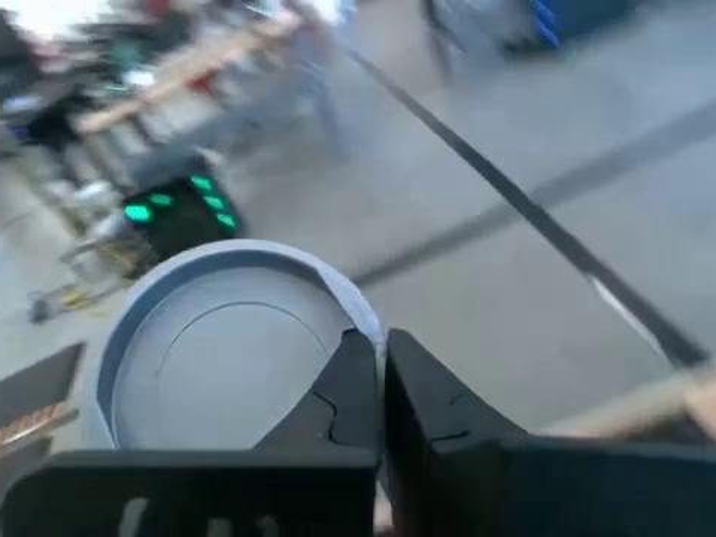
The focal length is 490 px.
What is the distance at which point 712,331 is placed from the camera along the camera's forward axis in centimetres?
124.9

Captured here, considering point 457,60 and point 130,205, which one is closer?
point 130,205

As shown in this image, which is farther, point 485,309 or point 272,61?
point 272,61

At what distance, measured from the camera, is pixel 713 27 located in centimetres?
234.8

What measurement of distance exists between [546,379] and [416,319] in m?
0.496

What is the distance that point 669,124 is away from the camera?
6.416 ft

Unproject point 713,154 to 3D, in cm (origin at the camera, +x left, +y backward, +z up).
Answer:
(-118.7, -171.9, 38.2)

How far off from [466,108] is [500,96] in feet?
0.640

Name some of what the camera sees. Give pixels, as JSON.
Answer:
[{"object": "can", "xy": [227, 346]}]

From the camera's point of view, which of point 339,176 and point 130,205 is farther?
point 339,176

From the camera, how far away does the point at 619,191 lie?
5.818 ft

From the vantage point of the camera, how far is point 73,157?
8.402ft

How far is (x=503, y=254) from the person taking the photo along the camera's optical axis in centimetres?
177.7

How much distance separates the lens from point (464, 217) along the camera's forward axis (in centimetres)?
201.3

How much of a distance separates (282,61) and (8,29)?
5.402 feet

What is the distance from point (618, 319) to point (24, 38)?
8.586ft

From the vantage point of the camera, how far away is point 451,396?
0.074m

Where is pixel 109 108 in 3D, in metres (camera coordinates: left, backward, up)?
(1.201, -2.243, 0.775)
